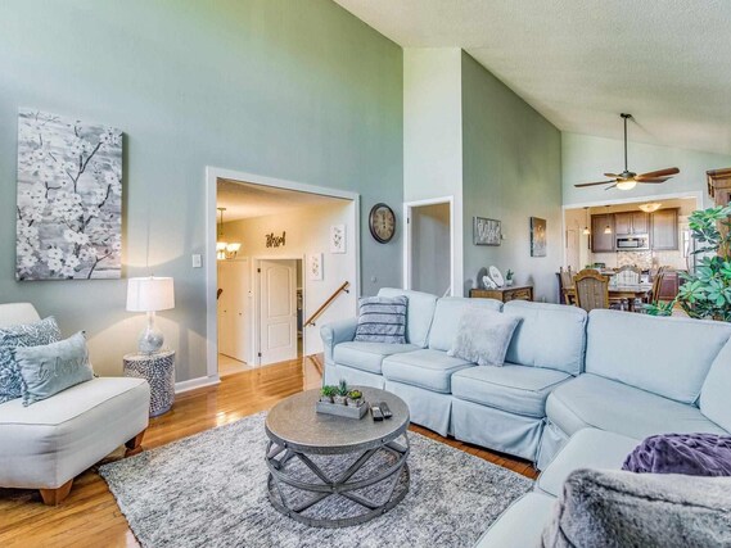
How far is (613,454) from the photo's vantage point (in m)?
1.45

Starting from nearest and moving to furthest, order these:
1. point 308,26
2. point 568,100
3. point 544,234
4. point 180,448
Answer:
point 180,448 → point 308,26 → point 568,100 → point 544,234

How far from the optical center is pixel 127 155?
358 centimetres

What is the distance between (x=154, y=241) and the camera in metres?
3.76

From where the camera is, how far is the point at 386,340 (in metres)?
3.57

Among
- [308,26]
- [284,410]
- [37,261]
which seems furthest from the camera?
[308,26]

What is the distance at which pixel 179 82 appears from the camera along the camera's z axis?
3876mm

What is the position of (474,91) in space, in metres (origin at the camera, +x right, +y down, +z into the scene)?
(1.58, -2.62, 5.53)

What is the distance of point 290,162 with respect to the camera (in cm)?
473

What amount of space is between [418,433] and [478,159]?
415 cm

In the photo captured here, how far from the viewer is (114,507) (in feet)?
6.67

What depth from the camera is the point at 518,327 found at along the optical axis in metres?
2.85

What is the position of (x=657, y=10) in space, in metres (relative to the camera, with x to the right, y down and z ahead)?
(2.33, -2.10, 3.02)

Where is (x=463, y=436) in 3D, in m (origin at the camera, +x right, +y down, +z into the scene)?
(0.67, 1.11, 2.63)

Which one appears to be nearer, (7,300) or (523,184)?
(7,300)

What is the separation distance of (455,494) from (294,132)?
4188 mm

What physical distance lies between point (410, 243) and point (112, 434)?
4.54m

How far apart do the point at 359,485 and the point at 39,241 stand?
3.10 meters

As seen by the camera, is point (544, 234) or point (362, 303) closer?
point (362, 303)

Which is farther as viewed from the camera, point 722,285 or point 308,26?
point 308,26

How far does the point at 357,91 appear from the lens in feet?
17.8

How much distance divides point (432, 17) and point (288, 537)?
526 centimetres

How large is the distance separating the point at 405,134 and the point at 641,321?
14.9ft
